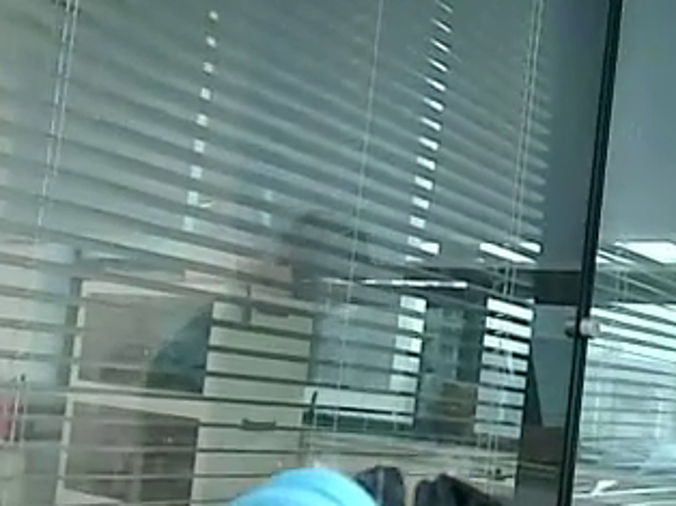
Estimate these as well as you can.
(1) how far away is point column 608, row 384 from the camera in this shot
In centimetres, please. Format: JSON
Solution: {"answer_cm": 149.3}
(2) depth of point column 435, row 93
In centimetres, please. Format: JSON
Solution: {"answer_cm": 115.6}
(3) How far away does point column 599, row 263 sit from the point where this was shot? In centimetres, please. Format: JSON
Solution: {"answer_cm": 148.2}
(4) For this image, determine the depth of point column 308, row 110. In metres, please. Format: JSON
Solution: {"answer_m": 0.986}
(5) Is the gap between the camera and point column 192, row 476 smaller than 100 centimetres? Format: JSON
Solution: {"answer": true}
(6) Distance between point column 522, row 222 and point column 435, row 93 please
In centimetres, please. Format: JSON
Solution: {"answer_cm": 24.6}
